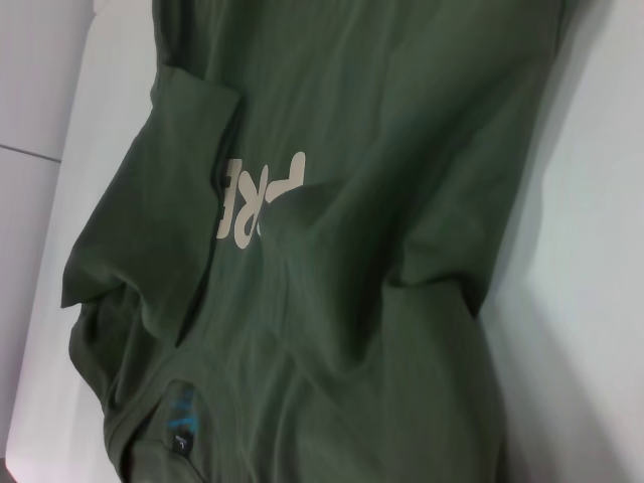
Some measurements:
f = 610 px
Question: Guess how far the shirt @ (332,253) is from the lens. Report lengths in inches.
Answer: 10.1 inches

Question: Distance of the surface at (213,44) from camera < 30 inches?
Answer: yes

Question: At what distance from the camera does the surface at (597,444) appear (inches)?
Answer: 7.7 inches

Question: If I'm looking through this camera, how far away is the surface at (439,167) (inches)?
Answer: 9.3 inches

Question: The surface at (200,244) — depth (inches)?
Answer: 16.2 inches

Question: Determine the distance from the surface at (213,44) to the shirt @ (332,253). Report lengths in inches.
Answer: 9.1 inches

